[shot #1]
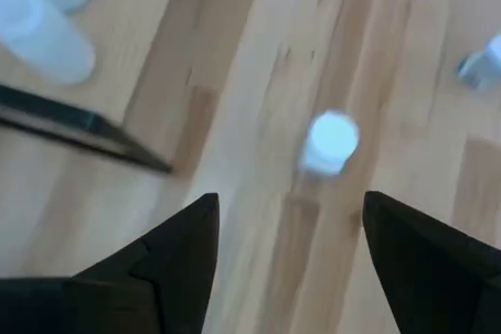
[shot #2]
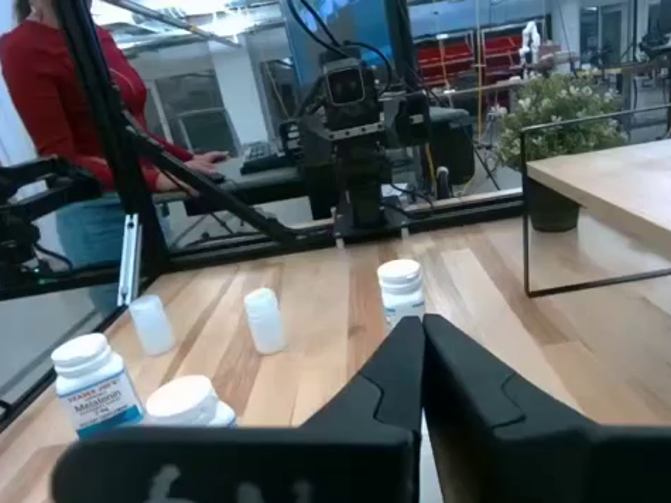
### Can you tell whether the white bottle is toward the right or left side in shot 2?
Left.

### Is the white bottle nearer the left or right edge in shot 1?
Left.

